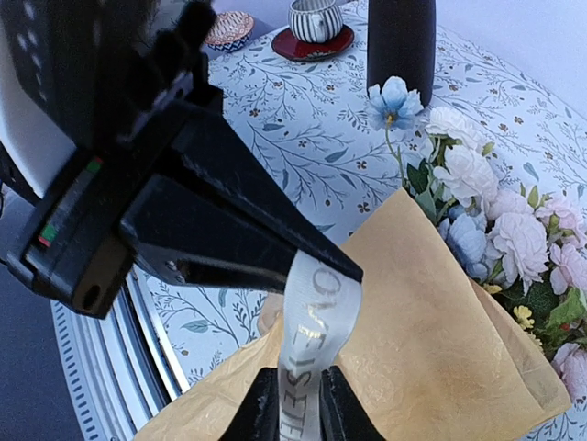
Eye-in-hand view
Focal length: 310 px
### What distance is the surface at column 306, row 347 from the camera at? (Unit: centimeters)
8.4cm, roughly.

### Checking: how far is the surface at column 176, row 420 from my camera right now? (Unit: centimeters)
I'd say 22.5cm.

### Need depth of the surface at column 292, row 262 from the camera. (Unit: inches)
The surface at column 292, row 262 sits about 3.7in away.

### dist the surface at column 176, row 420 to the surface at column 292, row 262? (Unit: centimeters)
Close to 23.7cm.

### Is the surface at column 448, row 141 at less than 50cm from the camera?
yes

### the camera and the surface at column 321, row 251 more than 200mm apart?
no

